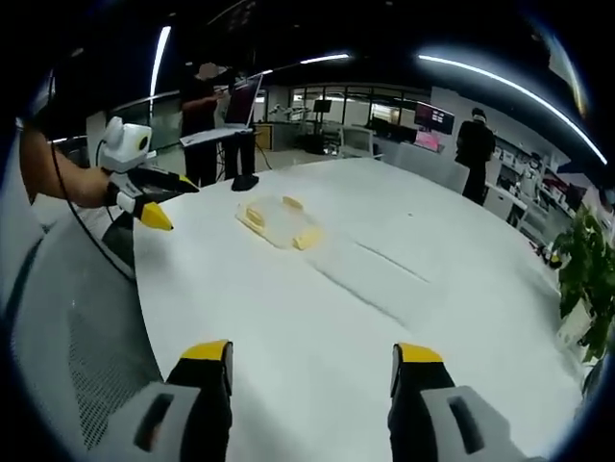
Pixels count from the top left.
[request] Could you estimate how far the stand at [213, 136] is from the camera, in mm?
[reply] about 604mm
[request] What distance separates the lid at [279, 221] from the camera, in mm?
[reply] about 397mm
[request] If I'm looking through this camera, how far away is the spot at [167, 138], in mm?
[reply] about 3562mm
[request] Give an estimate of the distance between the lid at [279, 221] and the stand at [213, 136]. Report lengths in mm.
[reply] about 502mm
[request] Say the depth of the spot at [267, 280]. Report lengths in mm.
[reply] about 273mm
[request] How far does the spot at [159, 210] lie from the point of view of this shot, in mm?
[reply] about 210mm
